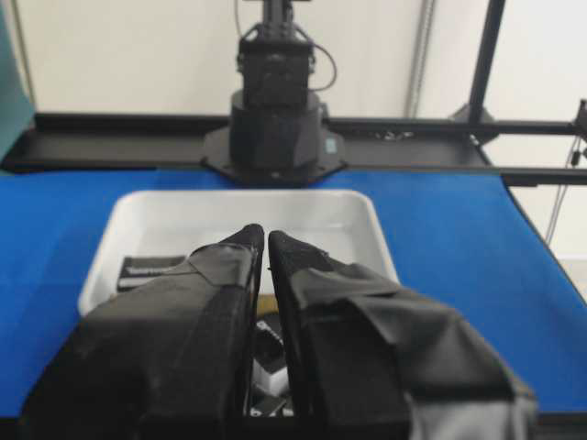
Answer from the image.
Seen from the camera, of the spot at (x=187, y=207) and the spot at (x=291, y=342) the further one is the spot at (x=187, y=207).
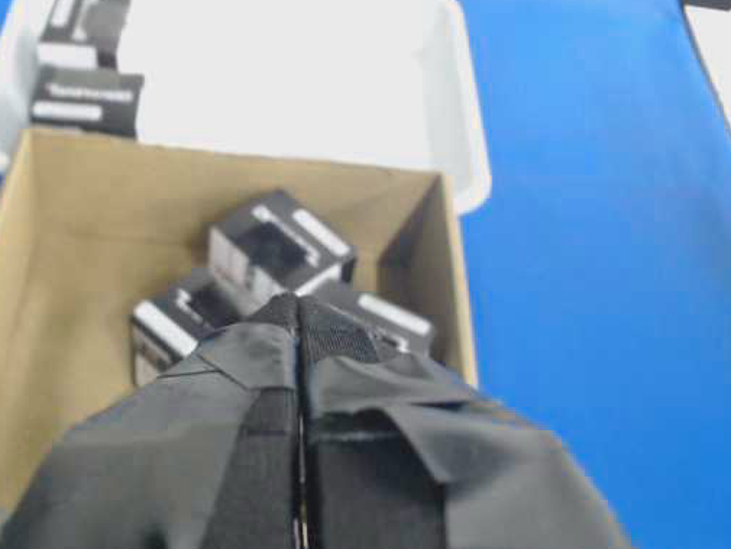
Seen from the camera, of the spot at (x=212, y=248) and the spot at (x=508, y=203) the further one is the spot at (x=508, y=203).
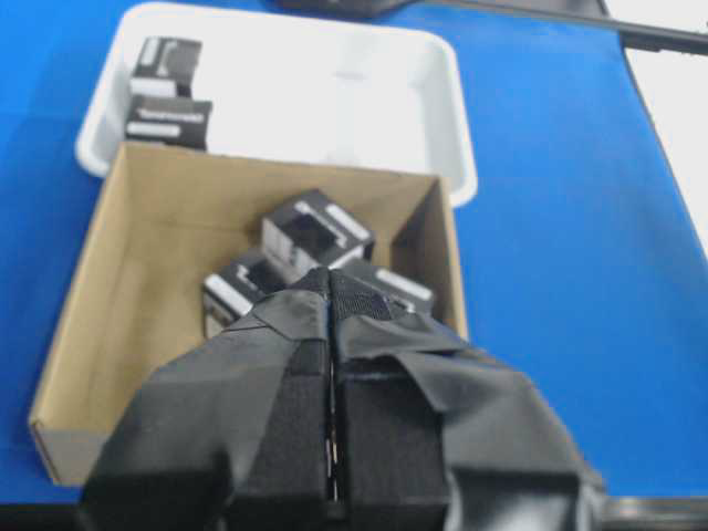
Seen from the camera, of the spot at (x=587, y=235) and the spot at (x=621, y=466) the further one is the spot at (x=587, y=235).
